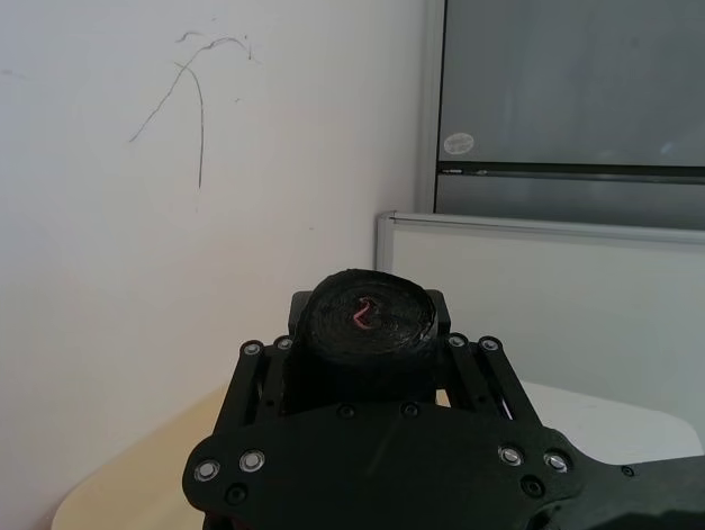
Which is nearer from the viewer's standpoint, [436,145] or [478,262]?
[478,262]

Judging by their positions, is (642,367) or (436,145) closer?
(642,367)

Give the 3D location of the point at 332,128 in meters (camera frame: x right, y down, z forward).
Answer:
(-0.027, -0.185, 0.602)

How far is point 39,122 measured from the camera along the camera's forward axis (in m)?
0.271

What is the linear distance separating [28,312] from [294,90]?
0.344m

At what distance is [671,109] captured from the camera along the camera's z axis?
84.2cm

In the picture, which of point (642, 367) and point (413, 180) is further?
point (413, 180)

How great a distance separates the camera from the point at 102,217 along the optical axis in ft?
1.067

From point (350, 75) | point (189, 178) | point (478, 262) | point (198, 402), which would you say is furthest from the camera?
point (478, 262)

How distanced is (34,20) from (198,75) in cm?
12.9

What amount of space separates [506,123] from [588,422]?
2.069ft

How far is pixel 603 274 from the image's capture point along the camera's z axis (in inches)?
27.70

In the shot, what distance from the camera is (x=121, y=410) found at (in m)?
0.395

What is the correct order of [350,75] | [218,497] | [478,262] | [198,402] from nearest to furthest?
[218,497] → [198,402] → [350,75] → [478,262]

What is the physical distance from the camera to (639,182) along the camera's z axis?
0.886m

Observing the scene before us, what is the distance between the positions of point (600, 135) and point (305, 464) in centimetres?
98.5

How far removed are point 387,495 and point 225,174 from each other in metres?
0.375

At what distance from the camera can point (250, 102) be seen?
43.8 cm

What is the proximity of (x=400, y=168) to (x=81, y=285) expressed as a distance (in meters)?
0.676

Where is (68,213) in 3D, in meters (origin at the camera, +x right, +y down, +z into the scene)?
(-0.195, -0.035, 0.301)

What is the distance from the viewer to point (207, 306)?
1.495 ft

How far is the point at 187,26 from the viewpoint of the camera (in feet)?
1.158

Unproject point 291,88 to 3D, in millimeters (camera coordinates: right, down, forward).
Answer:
(-68, -199, 499)
